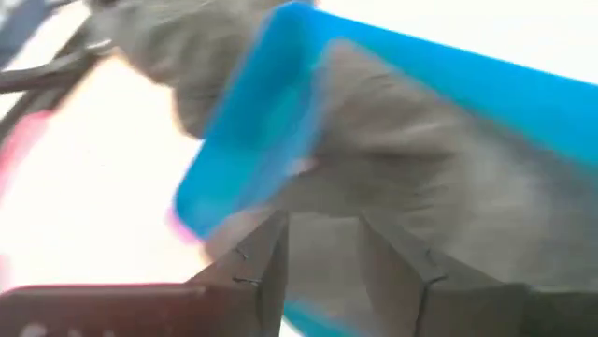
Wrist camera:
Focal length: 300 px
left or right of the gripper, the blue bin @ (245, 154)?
Left
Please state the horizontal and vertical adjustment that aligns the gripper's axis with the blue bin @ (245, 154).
Left: 56 millimetres and down: 25 millimetres
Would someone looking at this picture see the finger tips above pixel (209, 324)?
Yes
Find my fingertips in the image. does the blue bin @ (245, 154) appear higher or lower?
Higher
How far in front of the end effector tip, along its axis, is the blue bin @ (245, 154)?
156 millimetres
